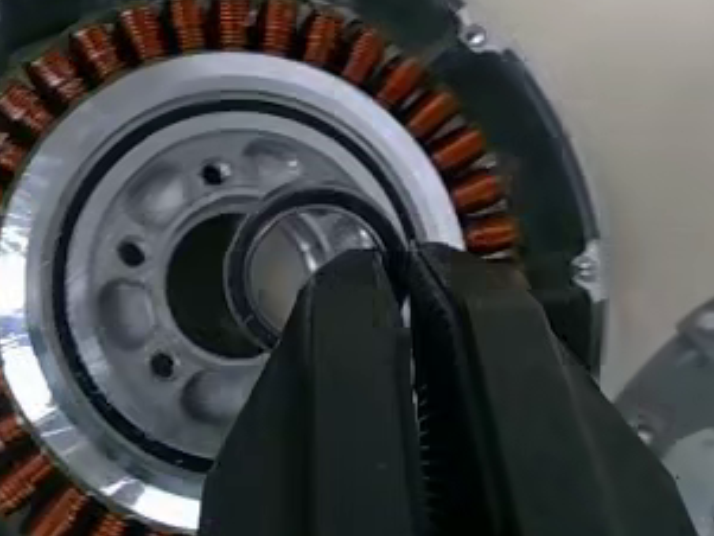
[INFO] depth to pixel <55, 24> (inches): 4.5
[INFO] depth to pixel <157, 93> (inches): 4.5
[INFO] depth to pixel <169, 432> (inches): 4.6
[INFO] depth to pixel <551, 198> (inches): 5.1
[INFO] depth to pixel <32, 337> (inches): 4.5
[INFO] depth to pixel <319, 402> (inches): 2.7
